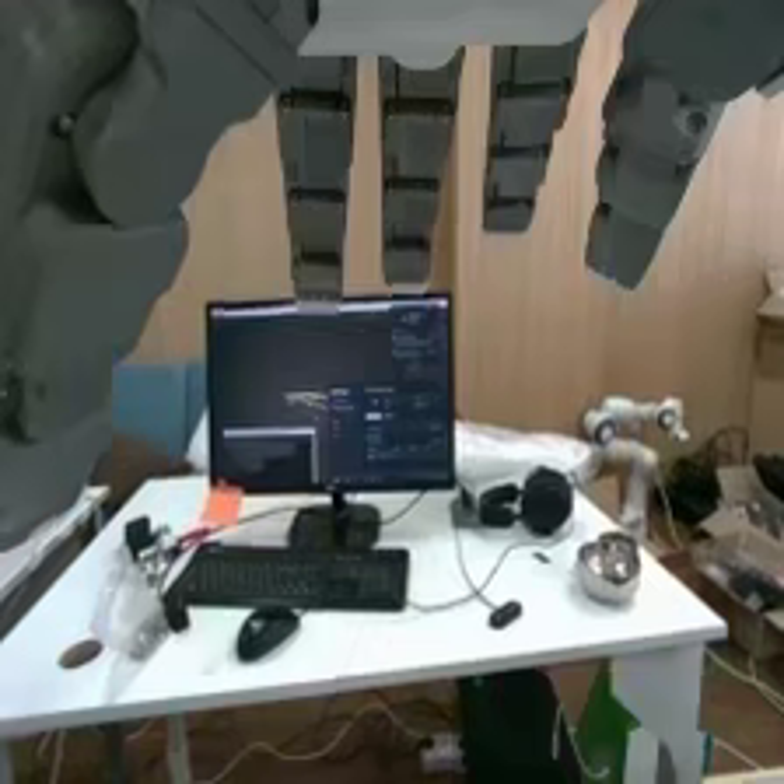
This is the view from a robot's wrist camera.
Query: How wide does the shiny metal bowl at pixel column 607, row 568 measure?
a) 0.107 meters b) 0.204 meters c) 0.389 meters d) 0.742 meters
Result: a
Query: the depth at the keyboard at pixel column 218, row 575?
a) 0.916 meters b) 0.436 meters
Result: a
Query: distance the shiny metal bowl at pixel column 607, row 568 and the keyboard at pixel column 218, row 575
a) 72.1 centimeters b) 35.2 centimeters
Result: a
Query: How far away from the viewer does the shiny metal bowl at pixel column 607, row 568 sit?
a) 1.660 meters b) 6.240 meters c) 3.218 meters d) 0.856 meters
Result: d
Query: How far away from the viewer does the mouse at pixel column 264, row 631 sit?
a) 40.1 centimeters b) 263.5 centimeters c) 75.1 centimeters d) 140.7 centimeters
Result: c
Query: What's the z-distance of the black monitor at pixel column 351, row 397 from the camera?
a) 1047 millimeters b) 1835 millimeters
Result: a
